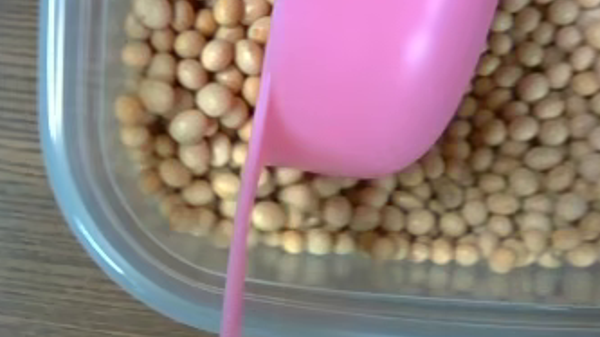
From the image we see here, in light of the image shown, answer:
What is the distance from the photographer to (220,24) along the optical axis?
15.9cm

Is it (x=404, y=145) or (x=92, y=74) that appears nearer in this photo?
(x=92, y=74)

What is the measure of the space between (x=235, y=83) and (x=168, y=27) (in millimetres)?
23

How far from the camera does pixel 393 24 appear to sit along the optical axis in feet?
0.384

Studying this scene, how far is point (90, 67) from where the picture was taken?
0.100 m

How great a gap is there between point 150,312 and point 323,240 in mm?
57

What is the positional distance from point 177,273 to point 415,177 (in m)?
0.086

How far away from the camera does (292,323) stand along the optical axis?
107mm

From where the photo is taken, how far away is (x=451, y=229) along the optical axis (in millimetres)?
170

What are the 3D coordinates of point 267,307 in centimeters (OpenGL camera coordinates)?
(-0.6, -2.6, -10.8)

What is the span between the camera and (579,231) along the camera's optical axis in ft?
0.563

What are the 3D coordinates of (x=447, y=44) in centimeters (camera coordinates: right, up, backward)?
(2.8, 2.4, -12.1)

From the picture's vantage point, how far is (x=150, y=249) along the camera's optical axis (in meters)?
0.101

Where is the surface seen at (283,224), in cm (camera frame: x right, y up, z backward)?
(-0.5, -1.5, -16.0)

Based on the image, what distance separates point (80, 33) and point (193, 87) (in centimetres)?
5.9

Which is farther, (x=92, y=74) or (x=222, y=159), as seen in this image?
(x=222, y=159)

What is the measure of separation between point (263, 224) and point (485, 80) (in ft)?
0.240

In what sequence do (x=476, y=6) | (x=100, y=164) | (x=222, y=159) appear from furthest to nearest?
1. (x=222, y=159)
2. (x=476, y=6)
3. (x=100, y=164)

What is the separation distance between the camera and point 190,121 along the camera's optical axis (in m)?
0.154

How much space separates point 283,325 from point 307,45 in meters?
0.053

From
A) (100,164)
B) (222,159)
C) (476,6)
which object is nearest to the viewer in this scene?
(100,164)

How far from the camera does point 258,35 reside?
0.159 metres

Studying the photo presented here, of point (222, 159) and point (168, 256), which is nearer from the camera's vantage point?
point (168, 256)
